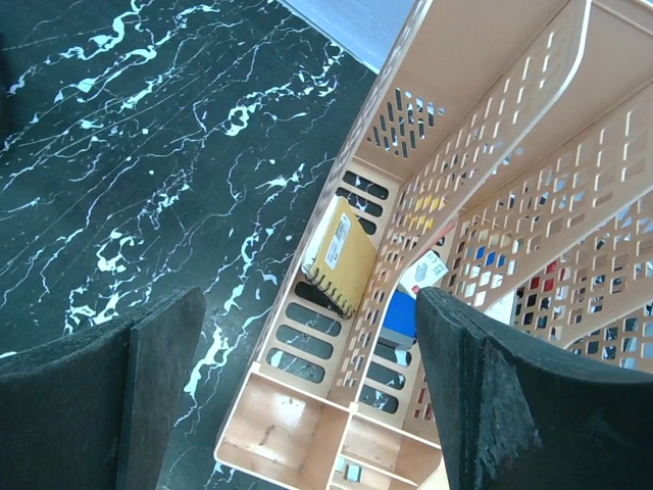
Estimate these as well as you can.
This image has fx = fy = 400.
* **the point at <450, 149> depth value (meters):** 0.343
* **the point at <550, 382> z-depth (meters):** 0.065
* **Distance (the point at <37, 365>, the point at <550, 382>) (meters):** 0.089
